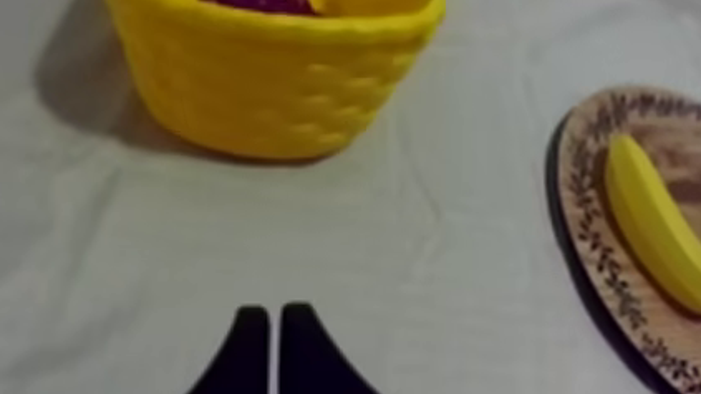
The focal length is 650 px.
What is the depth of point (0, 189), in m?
0.362
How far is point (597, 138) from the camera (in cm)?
42.3
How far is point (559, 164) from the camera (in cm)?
40.2
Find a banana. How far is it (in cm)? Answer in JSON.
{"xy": [671, 252], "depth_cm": 33.9}
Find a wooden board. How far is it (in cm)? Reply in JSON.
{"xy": [698, 351], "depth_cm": 31.5}
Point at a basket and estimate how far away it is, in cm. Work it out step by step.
Pixel: (265, 85)
Edges: (110, 9), (443, 9)
Span in pixels = 443 - 110 = 333 px
Real span ≈ 17.9 cm
Distance from the camera = focal length × real span / span in pixels = 650 × 17.9 / 333 = 34.9 cm
